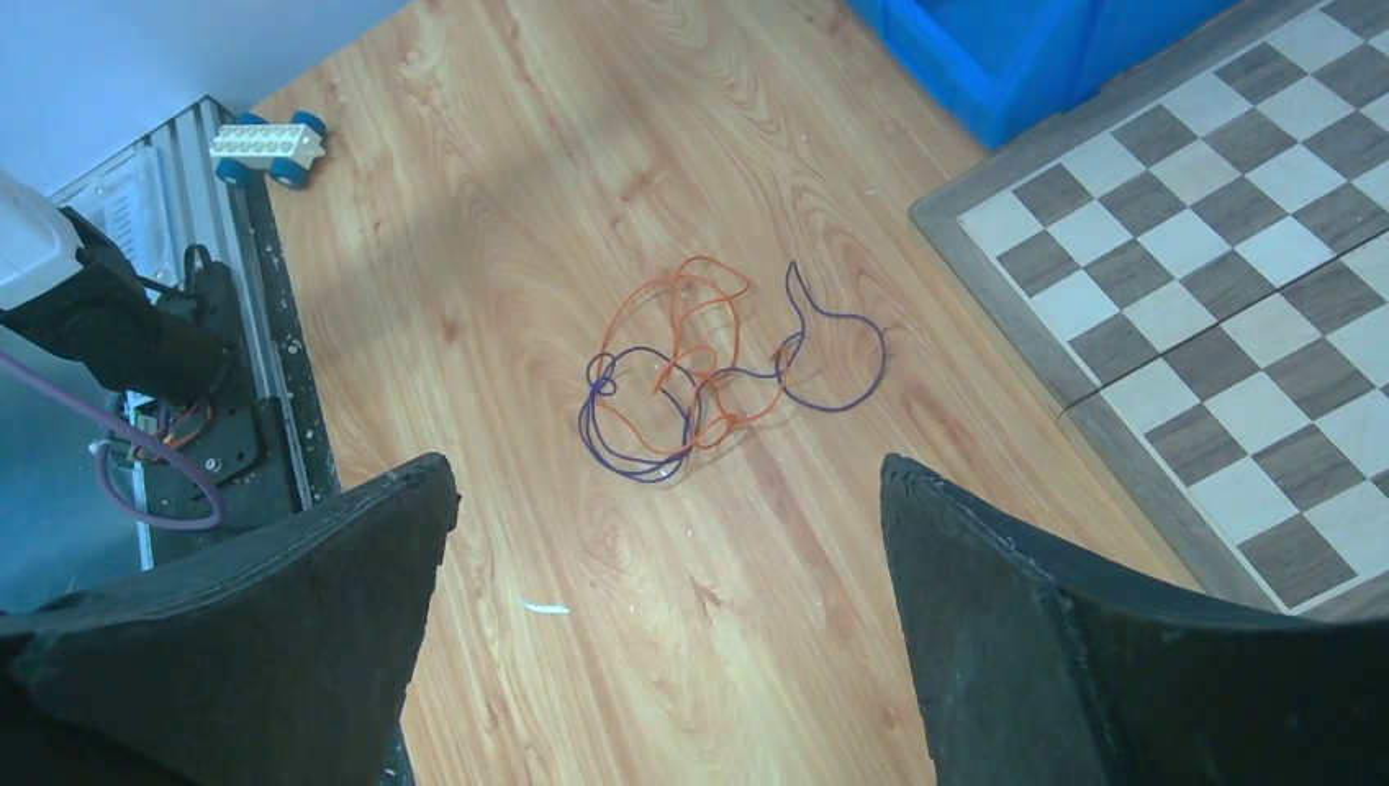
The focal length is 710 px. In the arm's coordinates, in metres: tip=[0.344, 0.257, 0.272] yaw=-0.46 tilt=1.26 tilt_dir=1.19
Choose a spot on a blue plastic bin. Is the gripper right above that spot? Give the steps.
Blue plastic bin: pixel (1004, 85)
Spot straight below the gripper: (794, 590)
Error right in the picture ≈ 0.134 m
Error up in the picture ≈ 0.246 m
Picture right, in the arm's axes = (cos(yaw), sin(yaw)) = (cos(-0.46), sin(-0.46)) = (0.896, -0.444)
Picture up, in the arm's axes = (-sin(yaw), cos(yaw)) = (0.444, 0.896)
Move = error right × picture right + error up × picture up = 0.134 × (0.896, -0.444) + 0.246 × (0.444, 0.896) = (0.229, 0.161) m
New position = tip + move = (0.344, 0.257) + (0.229, 0.161) = (0.573, 0.418) m
Distance to move = √(0.229² + 0.161²) = 0.280 m
Lined up (within 0.02 m)? 0.280 ≥ 0.02, so no
